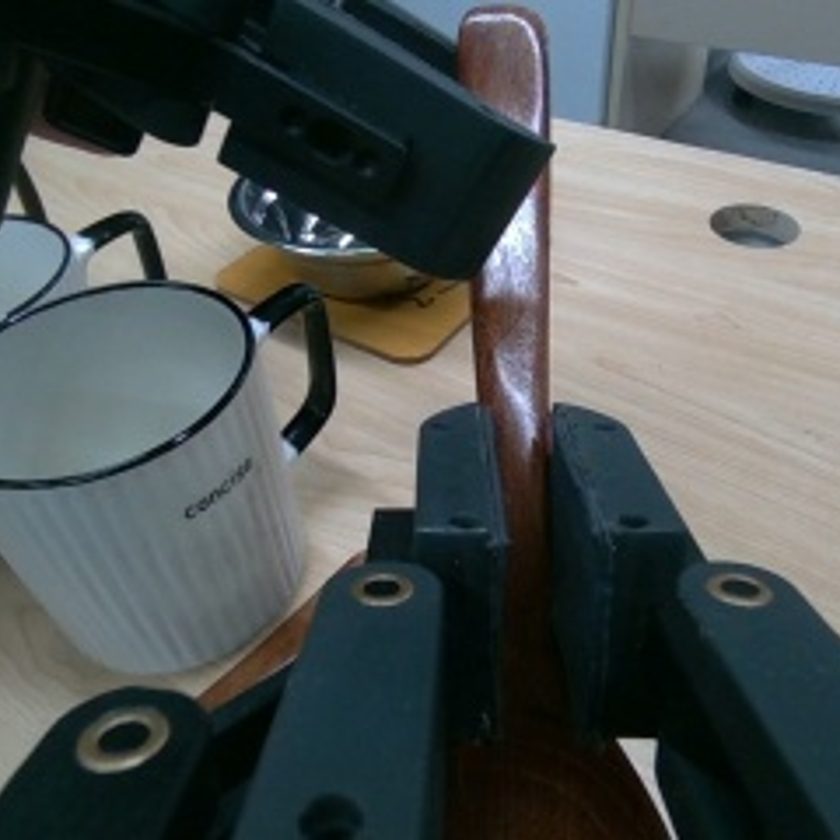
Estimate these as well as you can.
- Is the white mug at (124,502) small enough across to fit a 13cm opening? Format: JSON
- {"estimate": true}
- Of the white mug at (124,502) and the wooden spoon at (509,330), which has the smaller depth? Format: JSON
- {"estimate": "wooden spoon"}
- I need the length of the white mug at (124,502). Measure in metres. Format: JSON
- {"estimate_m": 0.125}
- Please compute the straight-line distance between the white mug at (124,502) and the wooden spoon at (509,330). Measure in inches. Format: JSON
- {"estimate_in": 5.0}
